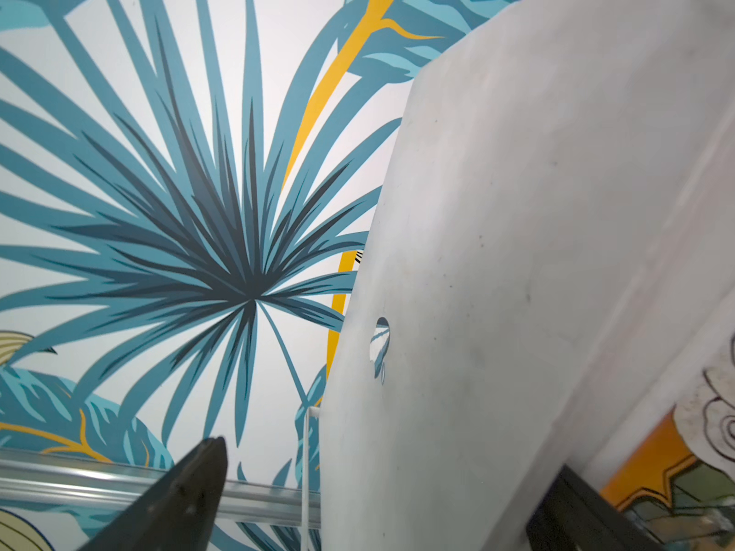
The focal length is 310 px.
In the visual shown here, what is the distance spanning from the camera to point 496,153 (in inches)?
4.32

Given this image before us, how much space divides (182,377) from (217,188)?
22.8 cm

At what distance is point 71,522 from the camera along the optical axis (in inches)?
14.66

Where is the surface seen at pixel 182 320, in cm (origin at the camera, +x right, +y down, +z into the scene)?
(-21.4, 4.9, 35.5)

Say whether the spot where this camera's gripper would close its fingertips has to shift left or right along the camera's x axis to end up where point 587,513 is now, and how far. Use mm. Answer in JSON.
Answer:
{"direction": "right", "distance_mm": 47}

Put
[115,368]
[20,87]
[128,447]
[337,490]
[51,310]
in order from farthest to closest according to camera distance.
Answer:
[128,447], [115,368], [51,310], [20,87], [337,490]

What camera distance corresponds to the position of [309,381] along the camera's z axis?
0.412 m

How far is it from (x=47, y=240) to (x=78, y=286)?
0.161 ft

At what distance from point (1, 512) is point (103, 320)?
0.249m

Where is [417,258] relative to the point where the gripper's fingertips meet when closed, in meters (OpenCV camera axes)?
(0.025, -0.058, 0.060)

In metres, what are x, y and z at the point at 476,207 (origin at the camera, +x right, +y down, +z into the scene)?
(0.040, -0.024, 0.114)

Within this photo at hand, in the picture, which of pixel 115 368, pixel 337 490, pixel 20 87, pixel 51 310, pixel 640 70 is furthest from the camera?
pixel 115 368

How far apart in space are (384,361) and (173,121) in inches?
11.16

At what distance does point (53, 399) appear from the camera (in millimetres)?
367

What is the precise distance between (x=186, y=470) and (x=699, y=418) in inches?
9.48

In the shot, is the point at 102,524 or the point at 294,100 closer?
the point at 294,100

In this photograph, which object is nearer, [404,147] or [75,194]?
[404,147]

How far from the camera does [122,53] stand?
26.1cm

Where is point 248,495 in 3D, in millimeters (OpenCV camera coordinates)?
(-174, 301, 451)

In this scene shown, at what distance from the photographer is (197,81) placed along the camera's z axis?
0.274 m

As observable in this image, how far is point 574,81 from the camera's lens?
3.24 inches

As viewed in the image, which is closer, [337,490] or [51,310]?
[337,490]

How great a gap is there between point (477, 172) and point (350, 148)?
218 mm

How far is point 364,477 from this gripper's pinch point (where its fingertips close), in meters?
0.079

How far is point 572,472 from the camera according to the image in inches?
2.98

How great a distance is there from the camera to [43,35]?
0.250 m

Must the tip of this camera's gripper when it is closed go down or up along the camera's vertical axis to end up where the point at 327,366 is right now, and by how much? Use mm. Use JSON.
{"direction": "down", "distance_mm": 62}
